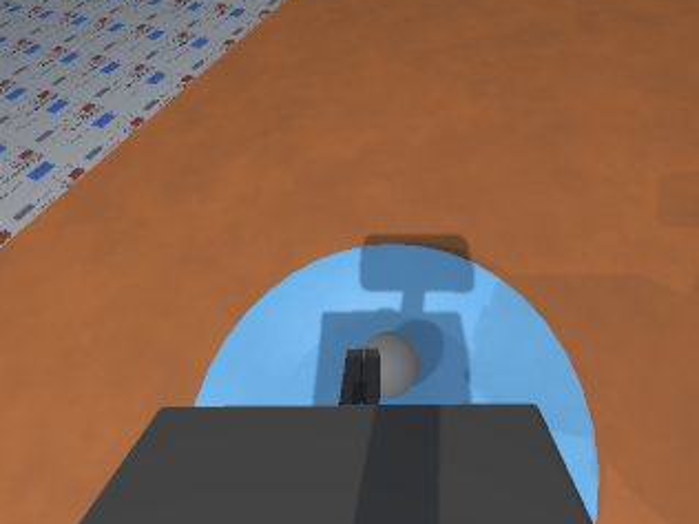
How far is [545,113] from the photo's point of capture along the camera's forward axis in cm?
38.1

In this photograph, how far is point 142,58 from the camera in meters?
2.415

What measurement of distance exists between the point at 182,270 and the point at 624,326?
0.351 meters

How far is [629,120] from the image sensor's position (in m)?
0.356

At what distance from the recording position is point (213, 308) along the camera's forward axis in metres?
0.337

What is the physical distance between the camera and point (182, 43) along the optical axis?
2.444m

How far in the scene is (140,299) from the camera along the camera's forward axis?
13.96 inches

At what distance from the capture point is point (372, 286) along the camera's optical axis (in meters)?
0.308

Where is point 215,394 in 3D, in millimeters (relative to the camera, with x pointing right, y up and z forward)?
(-85, -84, 283)

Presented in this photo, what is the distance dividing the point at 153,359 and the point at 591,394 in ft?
1.017

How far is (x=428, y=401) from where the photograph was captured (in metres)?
0.266

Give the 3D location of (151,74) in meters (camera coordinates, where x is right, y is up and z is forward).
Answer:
(-1.134, 1.107, 2.303)
